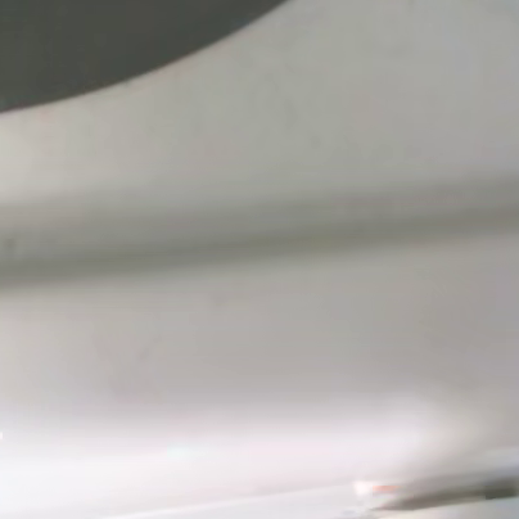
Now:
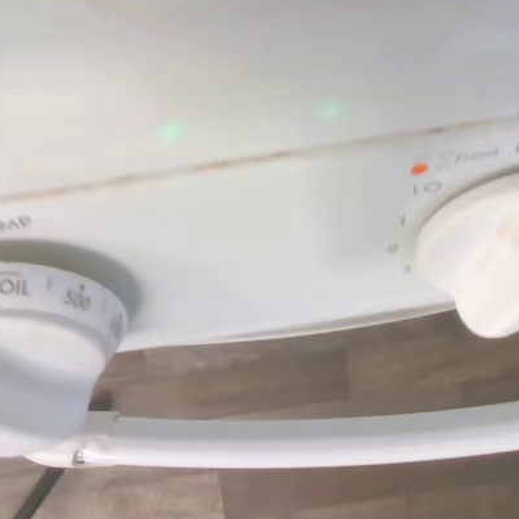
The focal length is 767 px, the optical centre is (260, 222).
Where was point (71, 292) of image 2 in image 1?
out of view
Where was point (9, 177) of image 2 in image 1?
out of view
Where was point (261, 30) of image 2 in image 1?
[127, 410]
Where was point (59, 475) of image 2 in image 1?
hidden
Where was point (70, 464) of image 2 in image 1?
out of view
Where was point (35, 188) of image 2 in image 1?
out of view
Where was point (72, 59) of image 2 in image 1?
out of view
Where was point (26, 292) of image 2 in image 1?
out of view
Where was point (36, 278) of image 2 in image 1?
out of view
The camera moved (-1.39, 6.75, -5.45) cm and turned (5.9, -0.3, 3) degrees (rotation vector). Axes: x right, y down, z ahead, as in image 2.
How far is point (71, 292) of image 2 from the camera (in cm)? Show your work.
In image 1: out of view, so can't triangulate
Estimated depth ~ 17.8 cm
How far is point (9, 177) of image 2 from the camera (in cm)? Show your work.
In image 1: out of view, so can't triangulate
Estimated depth ~ 15.8 cm
